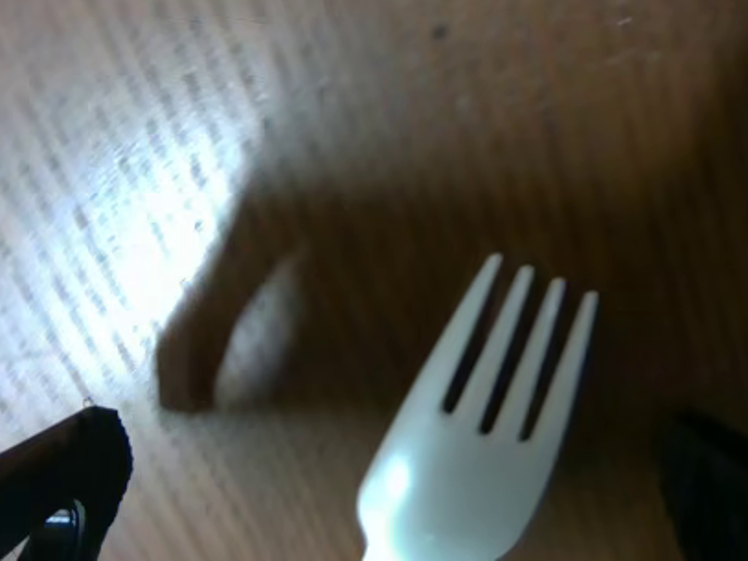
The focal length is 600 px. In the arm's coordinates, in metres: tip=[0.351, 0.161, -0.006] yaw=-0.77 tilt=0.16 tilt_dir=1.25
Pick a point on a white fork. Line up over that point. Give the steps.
White fork: at (453, 484)
Where the gripper would land: (381, 442)
Gap right in the image ≈ 0.011 m
Gap up in the image ≈ -0.004 m
Image right, in the arm's axes = (cos(yaw), sin(yaw)) = (cos(-0.77), sin(-0.77)) = (0.718, -0.696)
Image up, in the arm's axes = (-sin(yaw), cos(yaw)) = (0.696, 0.718)
Move = gap right · image right + gap up · image up = 0.011 · (0.718, -0.696) + (-0.004) · (0.696, 0.718) = (0.005, -0.011) m
New position = tip + move = (0.351, 0.161) + (0.005, -0.011) = (0.356, 0.150) m
Length of the move = √(0.005² + (-0.011)²) = 0.012 m
Lined up before moving (within 0.02 m)? 0.012 < 0.02, so yes
